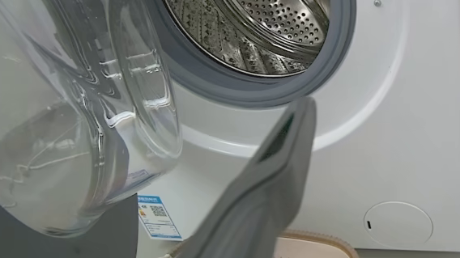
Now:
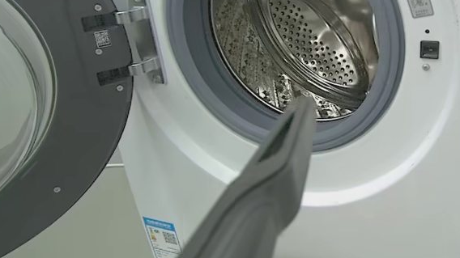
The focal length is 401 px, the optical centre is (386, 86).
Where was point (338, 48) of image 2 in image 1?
[300, 8]
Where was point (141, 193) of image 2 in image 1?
hidden
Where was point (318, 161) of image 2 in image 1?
hidden
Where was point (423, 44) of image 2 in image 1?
out of view
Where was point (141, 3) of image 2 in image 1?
out of view
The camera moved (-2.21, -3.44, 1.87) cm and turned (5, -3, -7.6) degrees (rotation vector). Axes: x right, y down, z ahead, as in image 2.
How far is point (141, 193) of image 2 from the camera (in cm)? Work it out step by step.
Match in image 1: hidden, so can't triangulate
Depth by eye ≈ 68.2 cm
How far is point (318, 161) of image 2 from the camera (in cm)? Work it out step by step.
Match in image 1: hidden, so can't triangulate
Depth by eye ≈ 57.6 cm
